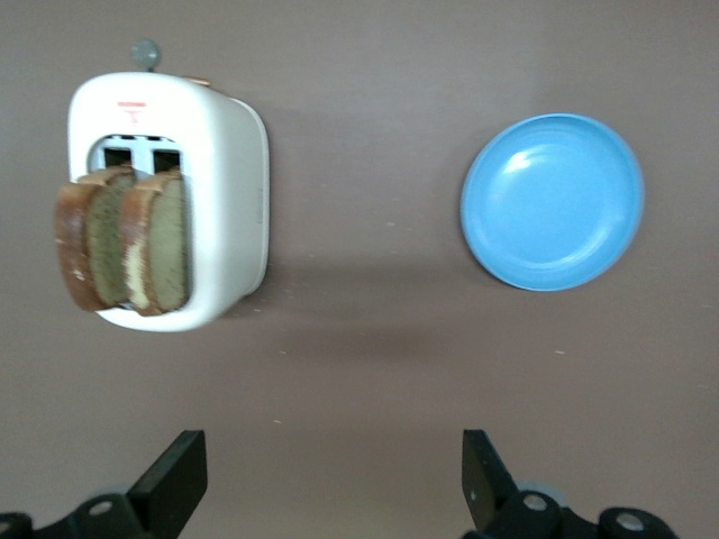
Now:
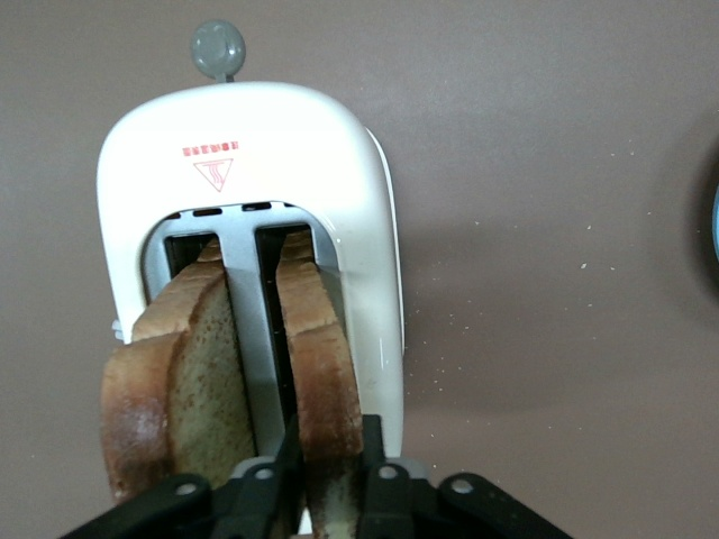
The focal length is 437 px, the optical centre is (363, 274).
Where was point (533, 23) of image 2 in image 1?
[369, 62]
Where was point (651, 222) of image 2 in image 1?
[434, 202]
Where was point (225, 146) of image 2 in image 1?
[139, 104]
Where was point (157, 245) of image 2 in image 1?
[99, 152]
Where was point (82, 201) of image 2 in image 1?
[62, 131]
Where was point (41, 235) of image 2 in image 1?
[29, 150]
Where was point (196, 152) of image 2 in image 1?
[124, 104]
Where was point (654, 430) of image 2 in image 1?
[430, 344]
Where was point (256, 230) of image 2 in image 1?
[153, 152]
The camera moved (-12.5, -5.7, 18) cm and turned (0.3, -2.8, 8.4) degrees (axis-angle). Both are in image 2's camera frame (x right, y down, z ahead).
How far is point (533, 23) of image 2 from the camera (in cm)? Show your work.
Same point in image 1: (369, 62)
Lens distortion: small
Without the rotation = (369, 62) rotated by (-0.3, 2.8, -8.4) degrees = (359, 65)
Disparity in x = 359 - 533 = -174 px
Pixels from centre = 359 - 363 = -4 px
Depth = (focal length * move right - pixels from centre * move ahead) / disparity = (437 * (-12.5) - (-4) * 18) / (-174) = (-5462.5 - (-72)) / (-174) = -5390.5 / (-174) = 31.0 cm
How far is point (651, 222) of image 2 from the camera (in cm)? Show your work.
Same point in image 1: (434, 202)
Lens distortion: small
Without the rotation = (434, 202) rotated by (-0.3, 2.8, -8.4) degrees = (445, 192)
Disparity in x = 445 - 651 = -206 px
Pixels from centre = 445 - 363 = 82 px
Depth = (focal length * move right - pixels from centre * move ahead) / disparity = (437 * (-12.5) - 82 * 18) / (-206) = (-5462.5 - 1476) / (-206) = -6938.5 / (-206) = 33.7 cm
